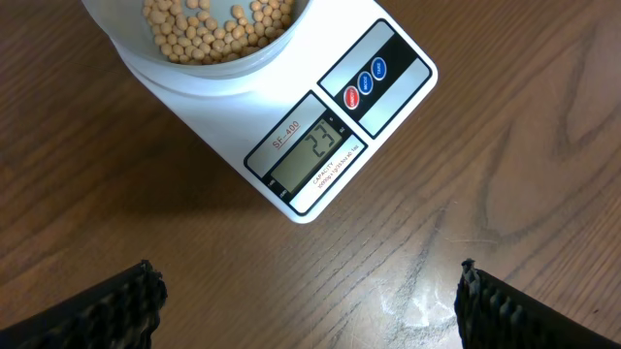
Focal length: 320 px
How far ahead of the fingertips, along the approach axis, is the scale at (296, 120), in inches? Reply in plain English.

Along the gripper's pointing direction, the scale lies ahead of the fingertips by 5.3 inches.

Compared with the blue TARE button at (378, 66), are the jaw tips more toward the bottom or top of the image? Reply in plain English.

The jaw tips are closer to the bottom edge than the blue TARE button at (378, 66).

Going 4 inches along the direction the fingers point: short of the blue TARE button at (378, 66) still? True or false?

true

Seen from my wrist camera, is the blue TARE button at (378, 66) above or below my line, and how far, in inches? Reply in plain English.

From the hand camera's perspective, the blue TARE button at (378, 66) is offset from the gripper centerline by 1.7 inches up.

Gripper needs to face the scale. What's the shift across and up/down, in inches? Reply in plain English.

To aim the arm at the scale, jog it 0.4 inches to the left and 0.5 inches up.

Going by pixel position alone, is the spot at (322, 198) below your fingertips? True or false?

False.

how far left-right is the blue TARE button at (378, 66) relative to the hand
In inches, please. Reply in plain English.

The lateral shift required before the jaws line up with the blue TARE button at (378, 66) is 1.8 inches to the right.

